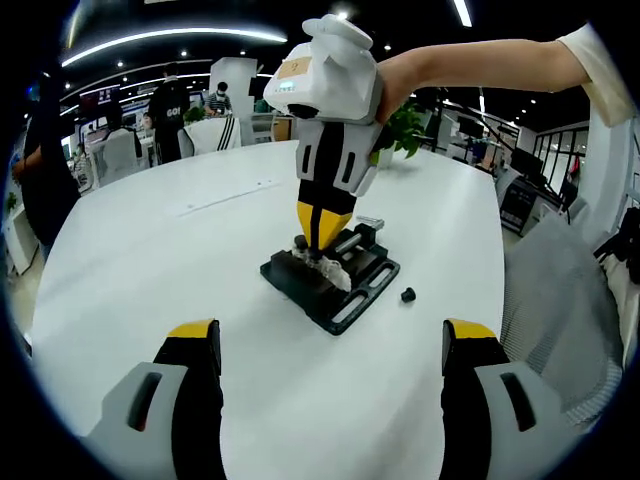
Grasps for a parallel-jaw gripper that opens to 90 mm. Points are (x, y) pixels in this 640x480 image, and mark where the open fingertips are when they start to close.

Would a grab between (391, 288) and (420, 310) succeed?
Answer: Yes

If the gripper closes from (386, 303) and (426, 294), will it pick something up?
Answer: Yes

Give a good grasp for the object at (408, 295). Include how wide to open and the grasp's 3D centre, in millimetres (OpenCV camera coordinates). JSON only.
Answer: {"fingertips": [[400, 288], [414, 308]], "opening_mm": 35, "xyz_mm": [101, 84, 245]}

